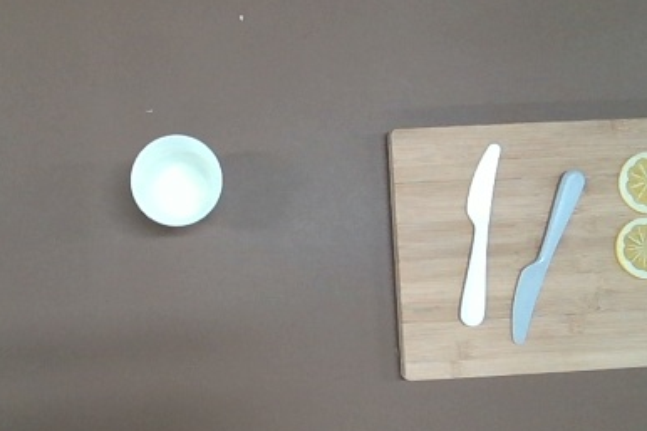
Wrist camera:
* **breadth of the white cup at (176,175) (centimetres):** 8
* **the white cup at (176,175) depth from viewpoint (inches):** 22
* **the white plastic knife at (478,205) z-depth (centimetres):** 61
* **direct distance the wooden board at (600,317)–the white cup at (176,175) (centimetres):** 42
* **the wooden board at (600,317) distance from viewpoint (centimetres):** 62
